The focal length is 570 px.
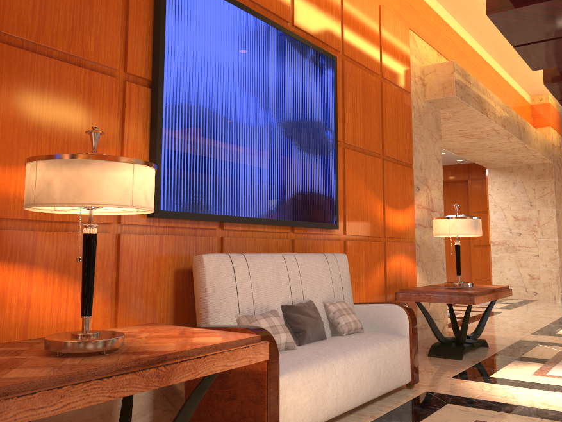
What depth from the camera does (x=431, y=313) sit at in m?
6.54

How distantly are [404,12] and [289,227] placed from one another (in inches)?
135

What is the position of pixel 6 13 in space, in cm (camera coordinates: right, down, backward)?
(-119, -86, -241)

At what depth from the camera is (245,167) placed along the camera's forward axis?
12.0 feet

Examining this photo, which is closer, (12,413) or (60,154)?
(12,413)

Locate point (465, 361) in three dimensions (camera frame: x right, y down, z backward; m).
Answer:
(1.61, 1.31, -5.06)

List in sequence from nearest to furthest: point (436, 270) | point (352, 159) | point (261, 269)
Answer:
point (261, 269), point (352, 159), point (436, 270)

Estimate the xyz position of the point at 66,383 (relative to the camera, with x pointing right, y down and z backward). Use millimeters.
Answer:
(-617, 495, -1666)

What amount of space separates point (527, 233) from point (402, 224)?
705 cm

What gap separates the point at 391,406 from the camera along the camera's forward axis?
3.61m

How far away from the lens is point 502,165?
11855mm

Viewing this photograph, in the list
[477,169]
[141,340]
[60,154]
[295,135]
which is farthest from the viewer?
[477,169]

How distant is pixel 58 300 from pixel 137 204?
927 millimetres

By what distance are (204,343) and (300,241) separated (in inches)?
83.9

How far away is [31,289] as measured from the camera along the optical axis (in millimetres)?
2490

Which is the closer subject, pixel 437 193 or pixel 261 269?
pixel 261 269

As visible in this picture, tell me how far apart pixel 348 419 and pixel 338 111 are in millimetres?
2541

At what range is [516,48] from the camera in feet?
21.3

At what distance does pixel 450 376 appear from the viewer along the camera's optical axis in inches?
176

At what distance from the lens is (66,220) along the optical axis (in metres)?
2.64

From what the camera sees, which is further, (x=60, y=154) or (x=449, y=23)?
(x=449, y=23)

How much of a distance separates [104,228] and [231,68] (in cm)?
137

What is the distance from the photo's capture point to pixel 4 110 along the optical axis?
240 centimetres
